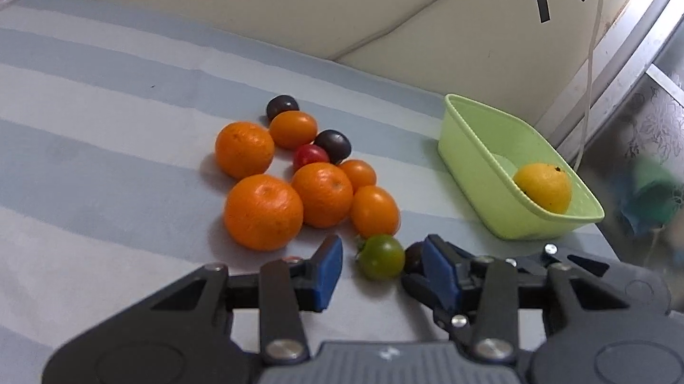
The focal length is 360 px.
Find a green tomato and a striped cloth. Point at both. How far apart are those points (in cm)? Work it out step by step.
Green tomato: pixel (381, 256), depth ≈ 18.9 cm
Striped cloth: pixel (95, 167), depth ≈ 14.7 cm
Difference across the image ≈ 16.7 cm
Depth difference = 18.9 − 14.7 = 4.2 cm
Distance = √(difference across the image² + depth difference²) = √(16.7² + 4.2²) = 17.2 cm
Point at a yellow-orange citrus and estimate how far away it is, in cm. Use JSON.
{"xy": [543, 187], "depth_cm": 31.4}
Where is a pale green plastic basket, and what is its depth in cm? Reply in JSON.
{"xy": [480, 148], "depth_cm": 29.1}
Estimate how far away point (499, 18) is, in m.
0.470
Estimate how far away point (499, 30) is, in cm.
48.4
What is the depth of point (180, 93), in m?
0.233
